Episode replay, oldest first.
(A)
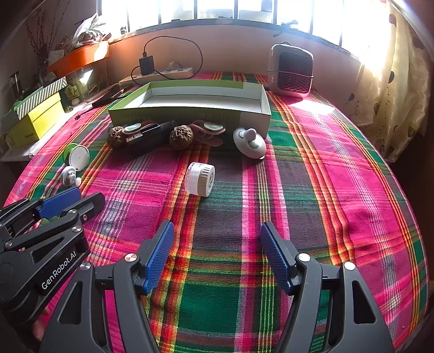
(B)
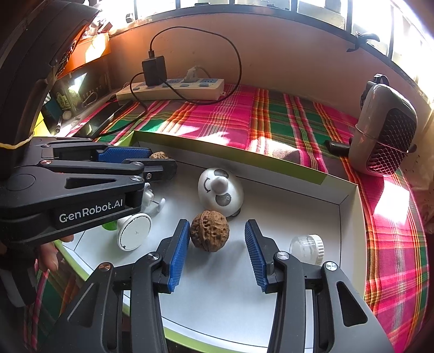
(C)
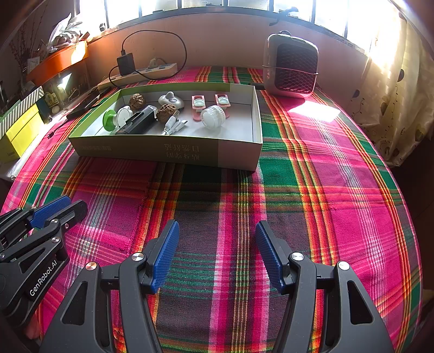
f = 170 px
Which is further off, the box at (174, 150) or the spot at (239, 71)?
The spot at (239, 71)
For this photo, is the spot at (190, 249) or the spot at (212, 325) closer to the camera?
The spot at (212, 325)
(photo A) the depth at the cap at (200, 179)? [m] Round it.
0.13 m
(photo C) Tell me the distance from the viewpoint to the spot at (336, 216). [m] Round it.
0.13 m
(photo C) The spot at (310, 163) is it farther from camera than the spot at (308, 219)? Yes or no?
Yes
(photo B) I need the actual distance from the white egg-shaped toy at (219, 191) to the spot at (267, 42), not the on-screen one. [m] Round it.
0.36 m
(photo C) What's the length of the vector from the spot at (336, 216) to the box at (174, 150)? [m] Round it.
0.17 m
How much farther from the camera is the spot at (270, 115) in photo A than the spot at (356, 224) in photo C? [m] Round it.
0.06 m
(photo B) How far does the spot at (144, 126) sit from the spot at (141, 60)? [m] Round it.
0.31 m
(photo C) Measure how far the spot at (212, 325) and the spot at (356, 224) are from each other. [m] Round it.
0.16 m
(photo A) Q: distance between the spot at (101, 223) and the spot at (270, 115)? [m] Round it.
0.21 m
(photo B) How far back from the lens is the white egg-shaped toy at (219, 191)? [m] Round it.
0.13 m
